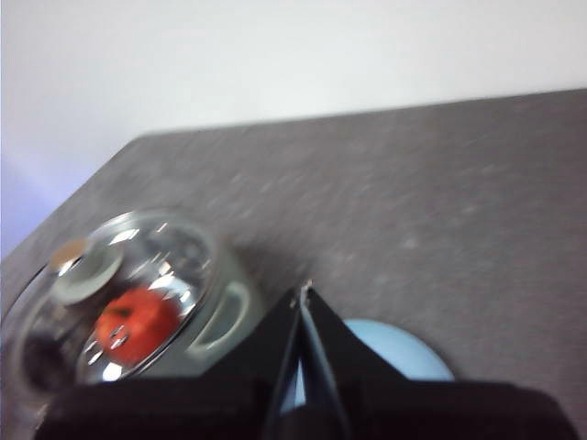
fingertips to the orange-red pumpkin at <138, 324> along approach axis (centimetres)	22.6
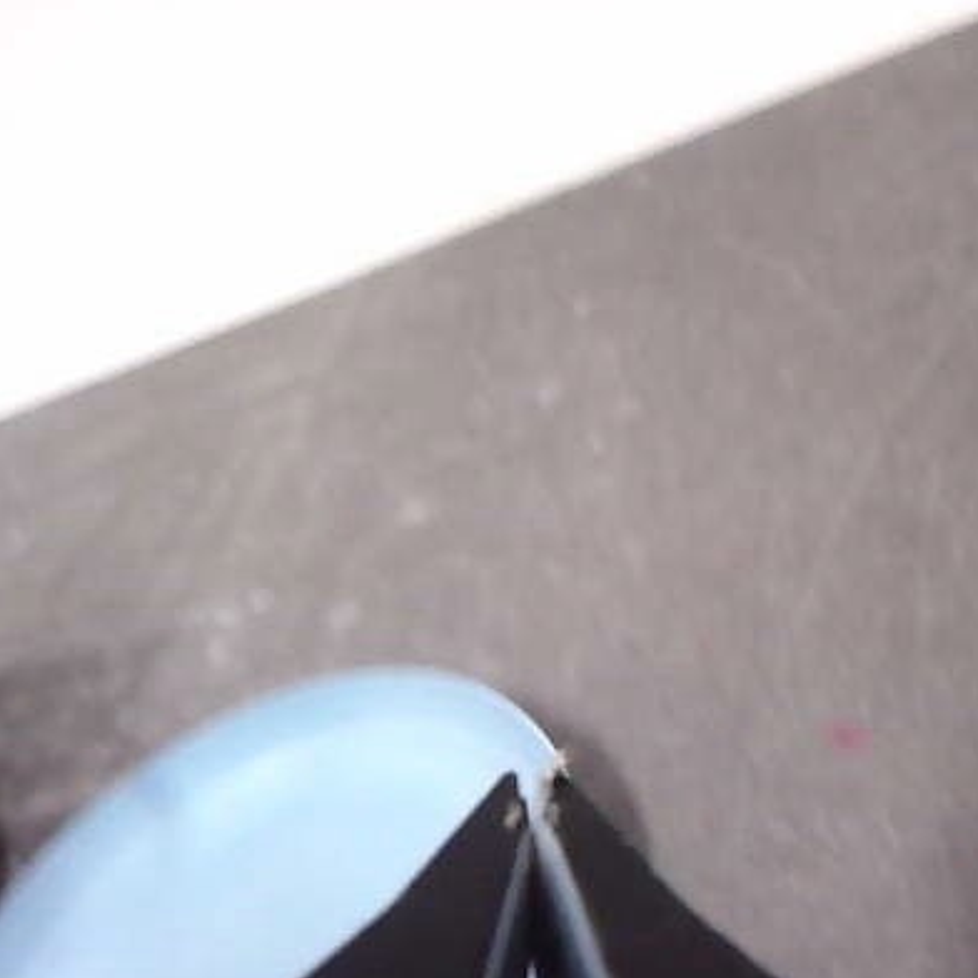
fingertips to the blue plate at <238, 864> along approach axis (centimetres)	18.3
